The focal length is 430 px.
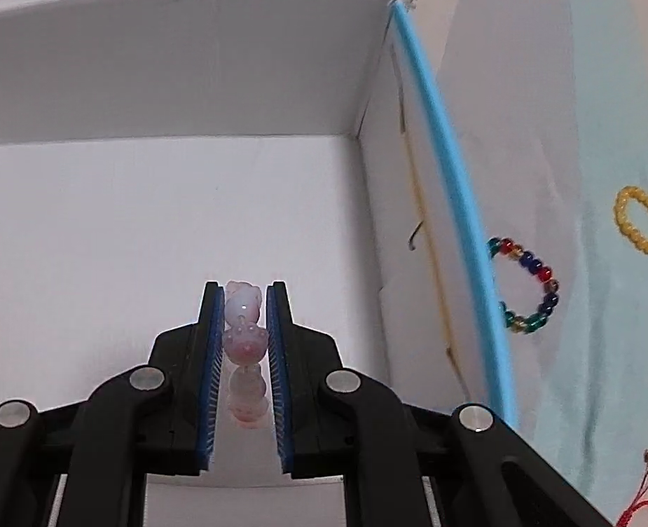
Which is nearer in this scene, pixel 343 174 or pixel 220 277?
pixel 220 277

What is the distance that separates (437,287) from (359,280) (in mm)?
89

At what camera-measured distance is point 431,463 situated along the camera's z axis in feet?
0.239

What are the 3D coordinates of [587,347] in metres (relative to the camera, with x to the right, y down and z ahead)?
(0.187, 0.066, 0.261)

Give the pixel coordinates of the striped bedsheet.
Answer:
(623, 85)

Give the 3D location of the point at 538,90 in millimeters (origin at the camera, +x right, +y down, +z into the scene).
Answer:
(212, -152, 354)

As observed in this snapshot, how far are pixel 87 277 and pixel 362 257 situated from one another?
0.552ft

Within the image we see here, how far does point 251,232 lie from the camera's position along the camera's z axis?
0.261 m

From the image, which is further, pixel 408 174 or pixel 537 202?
pixel 537 202

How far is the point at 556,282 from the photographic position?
27.0 centimetres

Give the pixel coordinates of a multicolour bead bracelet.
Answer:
(529, 285)

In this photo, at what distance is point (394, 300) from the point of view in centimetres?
22.8

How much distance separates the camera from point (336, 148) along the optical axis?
0.291 m

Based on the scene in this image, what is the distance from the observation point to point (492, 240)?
274mm

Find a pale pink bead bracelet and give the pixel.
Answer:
[243, 338]

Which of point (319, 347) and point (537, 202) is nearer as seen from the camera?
point (319, 347)

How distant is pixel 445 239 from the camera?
163 millimetres

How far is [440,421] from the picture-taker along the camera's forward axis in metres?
0.079

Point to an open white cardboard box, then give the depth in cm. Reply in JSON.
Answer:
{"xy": [133, 64], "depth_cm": 21.3}

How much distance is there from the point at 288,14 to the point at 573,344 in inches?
10.81

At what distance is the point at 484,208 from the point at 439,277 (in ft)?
0.464
